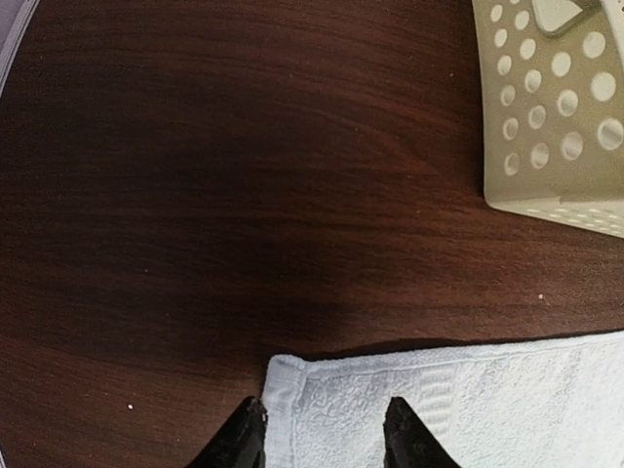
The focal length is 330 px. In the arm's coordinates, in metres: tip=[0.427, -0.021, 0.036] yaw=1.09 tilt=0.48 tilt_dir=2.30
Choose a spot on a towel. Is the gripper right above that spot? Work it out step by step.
Towel: at (536, 404)
Going straight down, the gripper lands at: (312, 384)
Offset right in the image: about 0.128 m
Offset up in the image: about -0.036 m
Image right, in the arm's axes = (cos(yaw), sin(yaw)) = (cos(1.09), sin(1.09)) = (0.462, 0.887)
Image up, in the arm's axes = (-sin(yaw), cos(yaw)) = (-0.887, 0.462)
Move = offset right * image right + offset up * image up = 0.128 * (0.462, 0.887) + (-0.036) * (-0.887, 0.462) = (0.091, 0.097) m
New position = tip + move = (0.427, -0.021) + (0.091, 0.097) = (0.518, 0.076) m
Distance to move = sqrt(0.091^2 + 0.097^2) = 0.133 m
Lined up (within 0.02 m)? 0.133 >= 0.02, so no
